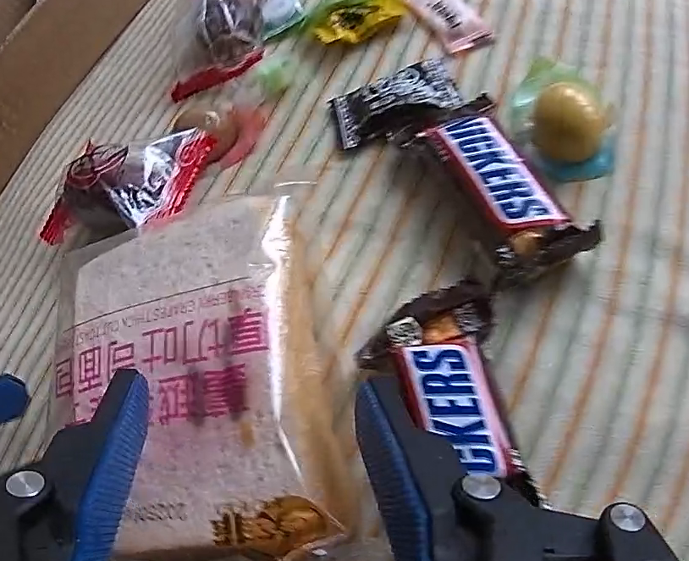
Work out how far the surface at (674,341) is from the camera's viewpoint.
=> roughly 12.9 centimetres
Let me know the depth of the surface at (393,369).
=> roughly 14.0 centimetres
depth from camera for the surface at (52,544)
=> roughly 6.1 centimetres
